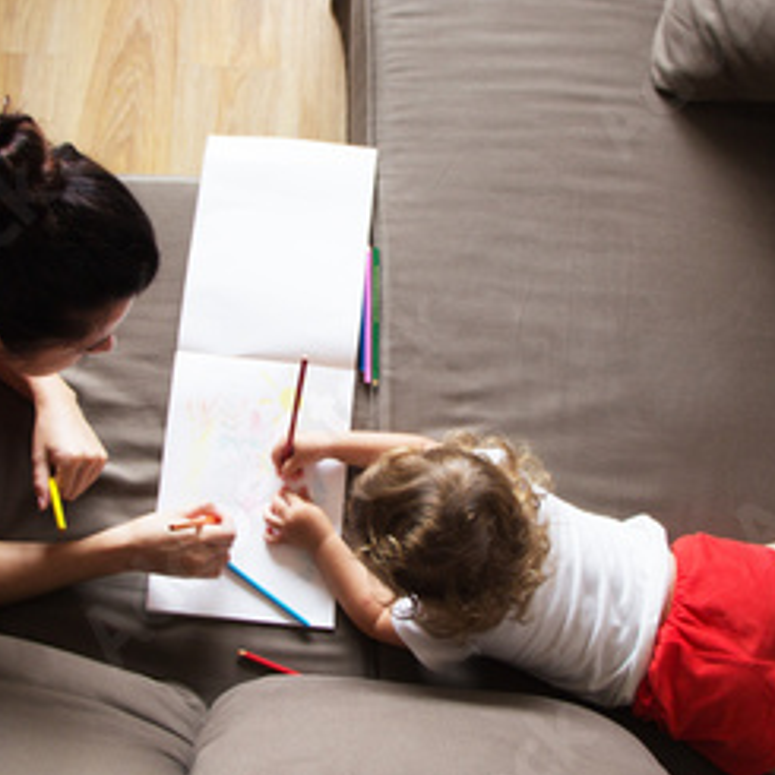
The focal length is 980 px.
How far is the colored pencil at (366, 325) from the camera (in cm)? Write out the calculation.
Opposite edges: (369, 251), (371, 386)
Physical size parallel to the image plane ≈ 18.3 cm
Size in pixels = √((371 - 369)² + (386 - 251)²) = 135 px
Depth = focal length × physical size / size in pixels = 980 × 18.3 / 135 = 132.8 cm
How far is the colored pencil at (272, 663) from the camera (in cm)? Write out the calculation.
Opposite edges: (237, 649), (295, 674)
Physical size parallel to the image plane ≈ 7.8 cm
Size in pixels = √((295 - 237)² + (674 - 649)²) = 63 px
Depth = focal length × physical size / size in pixels = 980 × 7.8 / 63 = 121.3 cm
